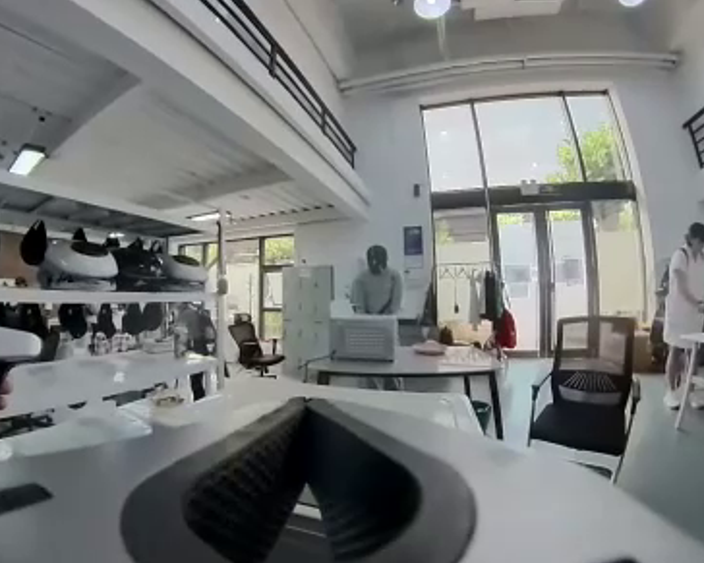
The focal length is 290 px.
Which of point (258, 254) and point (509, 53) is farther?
point (258, 254)

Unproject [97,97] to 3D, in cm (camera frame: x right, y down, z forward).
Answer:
(-197.1, -145.3, 153.1)

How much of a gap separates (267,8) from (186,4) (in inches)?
99.11

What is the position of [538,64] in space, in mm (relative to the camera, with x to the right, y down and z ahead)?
(3320, -3577, 3912)

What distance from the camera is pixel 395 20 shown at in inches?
166.40

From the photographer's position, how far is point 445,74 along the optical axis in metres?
4.40

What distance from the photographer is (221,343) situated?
5.991 ft

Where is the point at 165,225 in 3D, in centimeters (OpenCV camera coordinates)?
(-114.0, -33.9, 155.3)

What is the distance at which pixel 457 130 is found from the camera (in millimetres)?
4835

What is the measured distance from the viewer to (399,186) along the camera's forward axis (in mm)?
4924

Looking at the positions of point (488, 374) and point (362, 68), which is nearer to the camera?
point (488, 374)

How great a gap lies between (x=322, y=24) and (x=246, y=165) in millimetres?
2872

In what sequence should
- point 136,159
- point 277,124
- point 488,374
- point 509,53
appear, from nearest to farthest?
point 488,374, point 277,124, point 136,159, point 509,53

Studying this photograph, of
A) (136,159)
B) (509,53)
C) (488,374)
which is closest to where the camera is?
(488,374)

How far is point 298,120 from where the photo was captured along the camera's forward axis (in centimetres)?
249.6

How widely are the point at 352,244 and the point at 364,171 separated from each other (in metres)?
1.37

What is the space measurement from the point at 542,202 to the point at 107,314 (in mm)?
5724

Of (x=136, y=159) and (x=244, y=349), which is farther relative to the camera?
(x=244, y=349)

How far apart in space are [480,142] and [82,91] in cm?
553.6

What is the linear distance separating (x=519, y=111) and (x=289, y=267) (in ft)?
16.55

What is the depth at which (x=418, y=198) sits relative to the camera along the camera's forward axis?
15.805 ft

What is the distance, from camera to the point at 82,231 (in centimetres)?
137.7

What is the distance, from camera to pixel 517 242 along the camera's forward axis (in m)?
4.53
